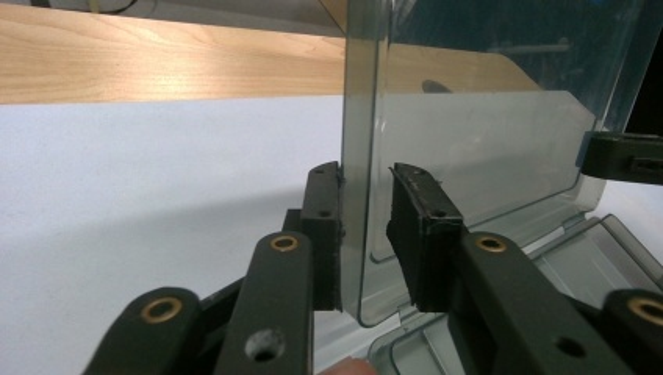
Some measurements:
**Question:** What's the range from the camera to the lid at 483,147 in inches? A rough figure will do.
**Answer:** 7

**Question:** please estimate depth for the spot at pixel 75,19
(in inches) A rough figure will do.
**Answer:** 8

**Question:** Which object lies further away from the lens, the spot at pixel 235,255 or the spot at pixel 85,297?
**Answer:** spot at pixel 235,255

